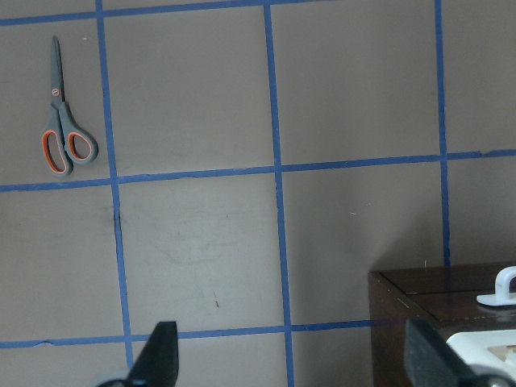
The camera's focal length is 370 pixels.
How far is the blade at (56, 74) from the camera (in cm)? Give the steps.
Actual span ≈ 10.3 cm
Endpoints: (54, 36), (58, 108)
Apparent span = √((58 − 54)² + (108 − 36)²) = 72 px
Depth = focal length × actual span / apparent span = 370 × 10.3 / 72 = 52.9 cm
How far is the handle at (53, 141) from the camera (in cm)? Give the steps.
Actual span ≈ 3.3 cm
Endpoints: (42, 145), (63, 139)
Apparent span = √((63 − 42)² + (145 − 139)²) = 22 px
Depth = focal length × actual span / apparent span = 370 × 3.3 / 22 = 55.5 cm
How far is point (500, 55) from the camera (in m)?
0.53
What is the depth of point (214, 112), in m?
0.54
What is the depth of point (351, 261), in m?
0.55
